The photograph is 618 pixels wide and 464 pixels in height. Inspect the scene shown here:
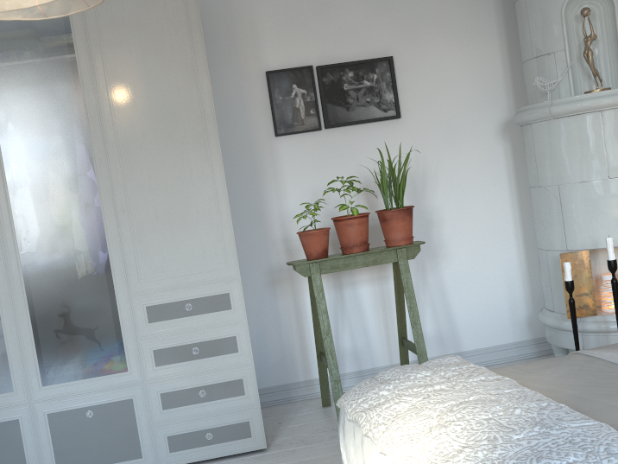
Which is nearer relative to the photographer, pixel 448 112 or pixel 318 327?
pixel 318 327

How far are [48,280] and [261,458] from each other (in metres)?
3.04

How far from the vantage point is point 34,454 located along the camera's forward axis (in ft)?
10.4

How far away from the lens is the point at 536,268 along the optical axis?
4318mm

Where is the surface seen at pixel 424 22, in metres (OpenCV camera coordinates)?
(0.62, -1.13, 4.16)

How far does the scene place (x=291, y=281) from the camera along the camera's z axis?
408 centimetres

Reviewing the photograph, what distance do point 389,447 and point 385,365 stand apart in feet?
8.53

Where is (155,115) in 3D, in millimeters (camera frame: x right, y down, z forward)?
(-646, -491, 3211)

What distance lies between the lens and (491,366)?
4.20m

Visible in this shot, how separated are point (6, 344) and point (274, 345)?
4.71 ft

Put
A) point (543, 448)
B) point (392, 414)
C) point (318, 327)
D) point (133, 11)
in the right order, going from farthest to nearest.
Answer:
point (318, 327) → point (133, 11) → point (392, 414) → point (543, 448)

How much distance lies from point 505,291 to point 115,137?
232cm

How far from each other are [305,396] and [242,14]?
2.04m

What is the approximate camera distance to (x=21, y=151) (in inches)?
220

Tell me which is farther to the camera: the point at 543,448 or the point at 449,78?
the point at 449,78

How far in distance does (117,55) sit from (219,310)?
116 cm

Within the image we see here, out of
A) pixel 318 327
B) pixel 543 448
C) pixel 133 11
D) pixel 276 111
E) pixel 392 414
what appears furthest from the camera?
pixel 276 111

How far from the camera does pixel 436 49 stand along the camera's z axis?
4176mm

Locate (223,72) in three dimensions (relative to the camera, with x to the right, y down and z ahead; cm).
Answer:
(-45, -83, 398)

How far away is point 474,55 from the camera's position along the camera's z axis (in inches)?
166

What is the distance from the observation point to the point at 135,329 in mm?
3223

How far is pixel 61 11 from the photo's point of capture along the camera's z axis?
1730mm

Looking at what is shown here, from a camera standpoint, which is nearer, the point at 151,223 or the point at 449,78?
the point at 151,223
